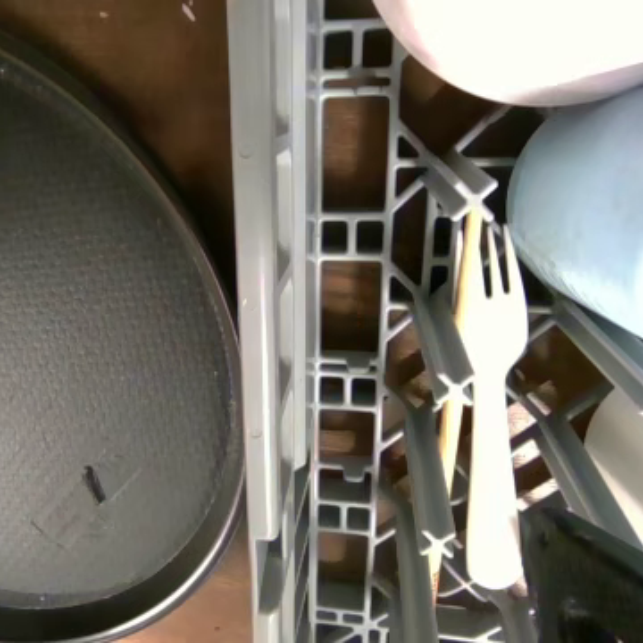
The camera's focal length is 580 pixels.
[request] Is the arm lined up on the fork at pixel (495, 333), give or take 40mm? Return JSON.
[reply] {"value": false}
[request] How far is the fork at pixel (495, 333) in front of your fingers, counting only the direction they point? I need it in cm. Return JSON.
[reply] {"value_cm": 11.6}
